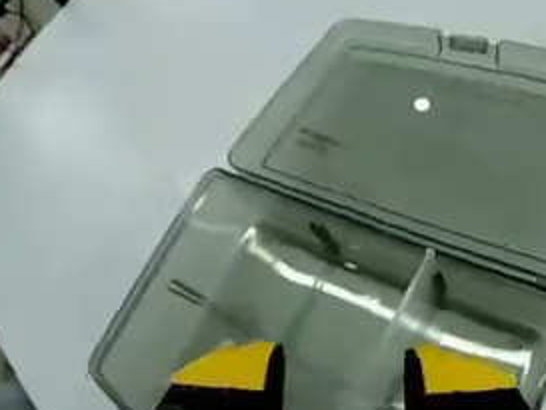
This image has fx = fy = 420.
[request] Need depth of the box at column 207, row 293 from the camera.
[reply] 210 millimetres
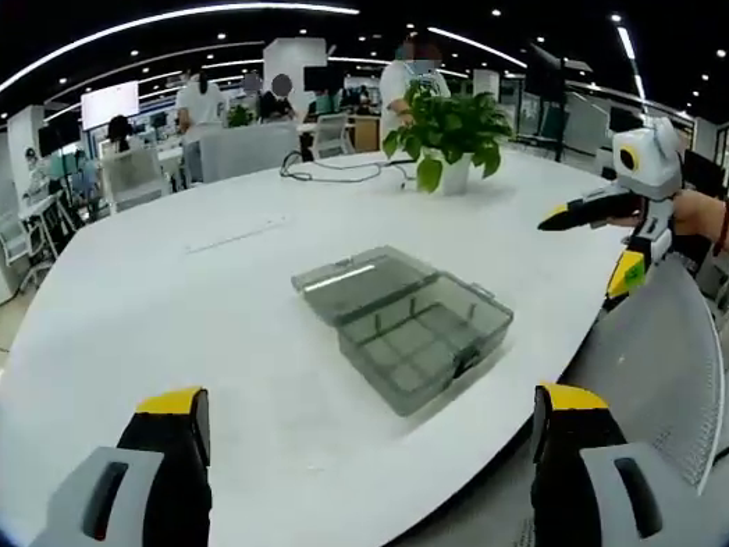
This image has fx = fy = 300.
[request] Need depth of the box at column 404, row 326 from the camera.
[reply] 344 millimetres
